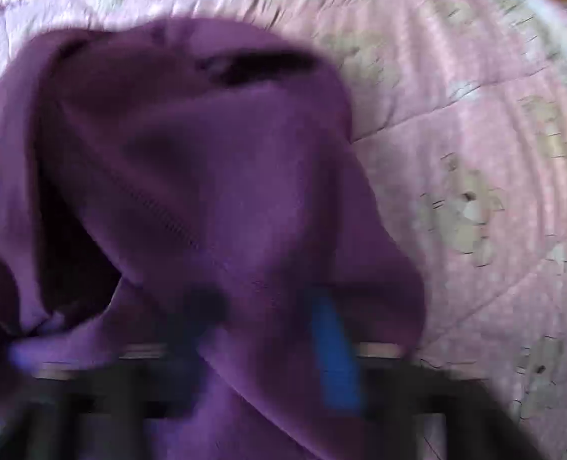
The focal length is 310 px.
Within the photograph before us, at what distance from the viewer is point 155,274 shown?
93 mm

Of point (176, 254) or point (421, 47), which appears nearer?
point (176, 254)

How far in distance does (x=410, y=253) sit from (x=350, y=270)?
0.194 feet

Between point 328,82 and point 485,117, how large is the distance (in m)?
0.111

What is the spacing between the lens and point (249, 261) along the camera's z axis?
0.319 feet

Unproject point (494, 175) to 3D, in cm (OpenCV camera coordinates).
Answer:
(13.2, -3.2, 15.8)

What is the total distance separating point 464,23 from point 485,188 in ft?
0.496

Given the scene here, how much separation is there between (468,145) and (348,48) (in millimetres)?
102

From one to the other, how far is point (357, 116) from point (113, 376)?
0.173 m

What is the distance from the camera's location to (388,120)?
0.169 metres

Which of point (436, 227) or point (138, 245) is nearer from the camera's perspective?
point (138, 245)

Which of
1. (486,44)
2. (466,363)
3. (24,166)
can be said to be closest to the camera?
(24,166)

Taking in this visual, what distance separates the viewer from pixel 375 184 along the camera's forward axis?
162mm

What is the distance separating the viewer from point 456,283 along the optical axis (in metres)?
0.148

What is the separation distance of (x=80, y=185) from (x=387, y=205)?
0.144 metres

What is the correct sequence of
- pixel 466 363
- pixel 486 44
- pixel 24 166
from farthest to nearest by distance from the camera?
pixel 486 44, pixel 466 363, pixel 24 166

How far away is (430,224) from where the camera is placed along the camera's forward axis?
15.6 cm

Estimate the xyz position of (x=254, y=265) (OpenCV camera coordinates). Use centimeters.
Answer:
(-0.9, 1.1, 9.7)

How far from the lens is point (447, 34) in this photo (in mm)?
180

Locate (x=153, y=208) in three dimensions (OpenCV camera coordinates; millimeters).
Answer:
(-41, -6, 92)

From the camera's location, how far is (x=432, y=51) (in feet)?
0.583

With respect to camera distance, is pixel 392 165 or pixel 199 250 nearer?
pixel 199 250

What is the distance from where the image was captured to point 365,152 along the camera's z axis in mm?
166
